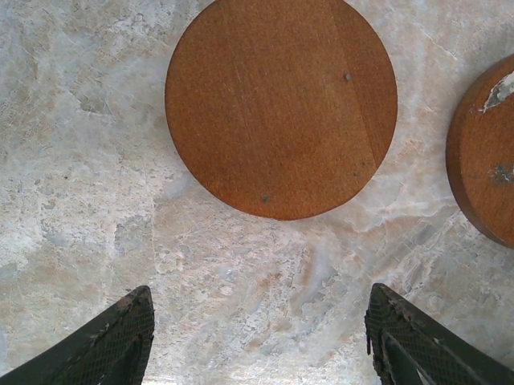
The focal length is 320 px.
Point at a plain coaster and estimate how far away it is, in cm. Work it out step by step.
Location: (281, 105)
Edge pixels: (165, 110), (397, 110)
Size in the image = 397 − 165 = 232 px
Actual size ≈ 10.8 cm
Depth = focal length × actual size ÷ size in the image = 320 × 10.8 ÷ 232 = 14.9 cm
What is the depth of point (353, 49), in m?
0.15
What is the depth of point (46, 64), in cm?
14.7
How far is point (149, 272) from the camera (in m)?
0.15
